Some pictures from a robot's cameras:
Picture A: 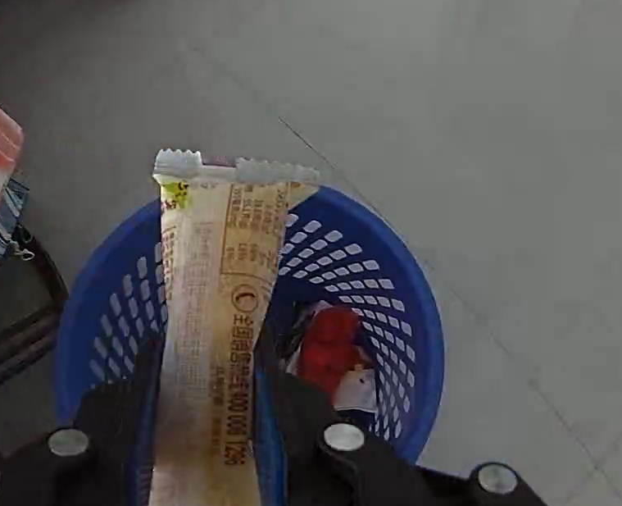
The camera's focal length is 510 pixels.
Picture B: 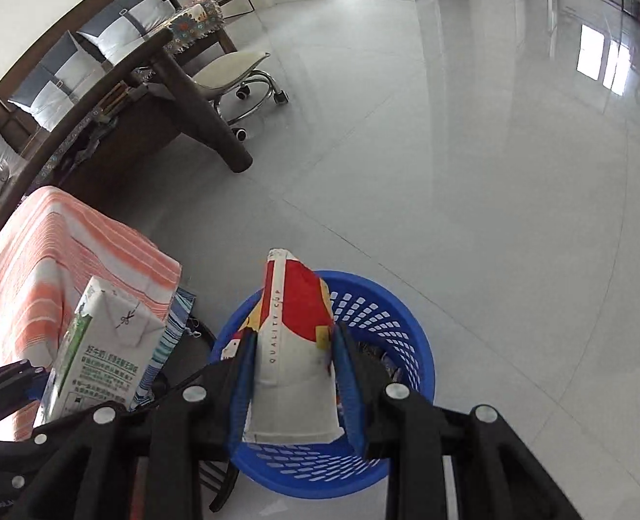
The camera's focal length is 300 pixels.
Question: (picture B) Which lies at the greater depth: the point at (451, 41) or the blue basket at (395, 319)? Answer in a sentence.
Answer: Looking at the point at (451, 41) and the blue basket at (395, 319), the one further back is the point at (451, 41).

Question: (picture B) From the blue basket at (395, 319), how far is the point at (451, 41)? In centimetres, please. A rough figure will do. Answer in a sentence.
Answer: The distance separating the blue basket at (395, 319) and the point at (451, 41) is roughly 132 centimetres.

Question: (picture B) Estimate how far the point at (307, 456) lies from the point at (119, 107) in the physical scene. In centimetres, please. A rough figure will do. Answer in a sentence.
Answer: The distance of the point at (119, 107) from the point at (307, 456) is about 118 centimetres.

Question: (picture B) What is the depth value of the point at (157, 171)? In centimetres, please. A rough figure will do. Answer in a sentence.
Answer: The distance from the camera to the point at (157, 171) is 103 centimetres.

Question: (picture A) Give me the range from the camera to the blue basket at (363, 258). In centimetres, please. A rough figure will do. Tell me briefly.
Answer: The blue basket at (363, 258) sits 36 centimetres from the camera.

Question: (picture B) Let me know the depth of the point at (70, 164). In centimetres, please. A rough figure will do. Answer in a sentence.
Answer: The camera is separated from the point at (70, 164) by 74 centimetres.

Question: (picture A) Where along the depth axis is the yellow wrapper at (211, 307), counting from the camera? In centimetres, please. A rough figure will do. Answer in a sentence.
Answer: The estimated depth of the yellow wrapper at (211, 307) from the camera is 11 centimetres.

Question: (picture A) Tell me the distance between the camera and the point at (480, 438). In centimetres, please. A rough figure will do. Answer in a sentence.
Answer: Seen from the camera, the point at (480, 438) lies at a depth of 52 centimetres.

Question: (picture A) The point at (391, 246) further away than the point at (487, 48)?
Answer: no

